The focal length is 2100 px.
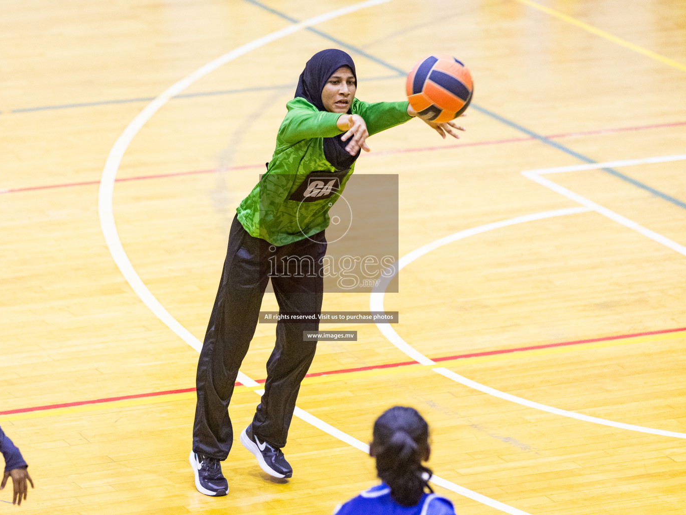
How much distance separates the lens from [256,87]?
24103 millimetres

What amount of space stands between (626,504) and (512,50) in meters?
16.7

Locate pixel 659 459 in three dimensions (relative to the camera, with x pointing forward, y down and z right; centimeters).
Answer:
(1118, 107, 169)

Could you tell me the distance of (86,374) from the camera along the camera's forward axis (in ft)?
42.5

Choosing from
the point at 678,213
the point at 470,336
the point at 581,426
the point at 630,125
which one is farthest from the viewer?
the point at 630,125

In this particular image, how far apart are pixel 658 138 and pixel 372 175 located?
3378mm

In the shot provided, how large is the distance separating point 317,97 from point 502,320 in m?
5.12

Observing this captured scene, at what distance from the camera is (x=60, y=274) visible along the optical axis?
51.4 feet

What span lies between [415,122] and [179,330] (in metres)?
8.82

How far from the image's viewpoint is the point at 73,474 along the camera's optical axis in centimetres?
1084

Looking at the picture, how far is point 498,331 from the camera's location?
1421 cm

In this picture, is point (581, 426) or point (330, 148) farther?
point (581, 426)

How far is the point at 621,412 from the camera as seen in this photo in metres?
12.2

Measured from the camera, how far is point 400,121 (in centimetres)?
967

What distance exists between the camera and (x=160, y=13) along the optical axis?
1168 inches

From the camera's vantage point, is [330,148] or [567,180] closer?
[330,148]

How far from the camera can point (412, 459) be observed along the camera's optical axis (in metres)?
5.82

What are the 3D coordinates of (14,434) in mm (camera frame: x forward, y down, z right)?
(11582, 980, -1818)

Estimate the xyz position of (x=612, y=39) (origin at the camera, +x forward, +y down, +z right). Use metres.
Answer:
(27.70, -2.88, 3.56)

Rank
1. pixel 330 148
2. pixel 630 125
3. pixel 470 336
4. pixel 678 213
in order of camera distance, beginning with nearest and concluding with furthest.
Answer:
pixel 330 148
pixel 470 336
pixel 678 213
pixel 630 125

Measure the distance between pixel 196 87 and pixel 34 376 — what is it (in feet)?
37.7

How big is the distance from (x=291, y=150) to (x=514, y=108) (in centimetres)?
1336

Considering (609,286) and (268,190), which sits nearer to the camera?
(268,190)
